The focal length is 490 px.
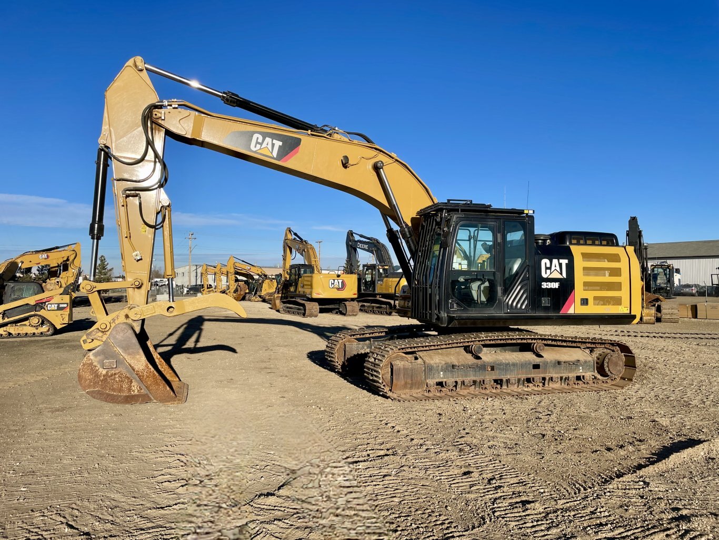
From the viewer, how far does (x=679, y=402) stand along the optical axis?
281 inches

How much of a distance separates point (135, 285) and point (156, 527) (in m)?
4.51

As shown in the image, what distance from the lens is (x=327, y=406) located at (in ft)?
22.2

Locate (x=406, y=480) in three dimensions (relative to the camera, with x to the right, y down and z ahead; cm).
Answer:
(40, 181, 425)

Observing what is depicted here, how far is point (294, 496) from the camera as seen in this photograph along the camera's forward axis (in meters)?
3.86

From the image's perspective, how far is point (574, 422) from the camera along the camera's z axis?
243 inches

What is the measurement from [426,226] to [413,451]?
4.10m

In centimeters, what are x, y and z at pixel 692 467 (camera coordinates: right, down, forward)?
(312, 184, 463)

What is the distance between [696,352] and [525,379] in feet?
23.2

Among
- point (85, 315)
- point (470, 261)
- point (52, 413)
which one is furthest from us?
point (85, 315)

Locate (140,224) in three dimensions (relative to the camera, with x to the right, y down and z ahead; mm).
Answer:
(-3199, -670, 7238)

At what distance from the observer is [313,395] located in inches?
293

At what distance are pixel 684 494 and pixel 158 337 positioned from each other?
44.7ft

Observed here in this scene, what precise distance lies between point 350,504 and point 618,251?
6.85 metres

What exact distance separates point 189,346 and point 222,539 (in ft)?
32.5

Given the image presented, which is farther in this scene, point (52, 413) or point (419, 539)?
point (52, 413)

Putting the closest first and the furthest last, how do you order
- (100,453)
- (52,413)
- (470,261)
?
(100,453)
(52,413)
(470,261)

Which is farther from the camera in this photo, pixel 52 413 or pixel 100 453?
pixel 52 413

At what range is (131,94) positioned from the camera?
7.26m

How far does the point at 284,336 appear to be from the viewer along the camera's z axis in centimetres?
1482

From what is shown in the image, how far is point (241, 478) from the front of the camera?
418 cm

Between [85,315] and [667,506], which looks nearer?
[667,506]

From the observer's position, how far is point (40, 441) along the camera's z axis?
5176 mm
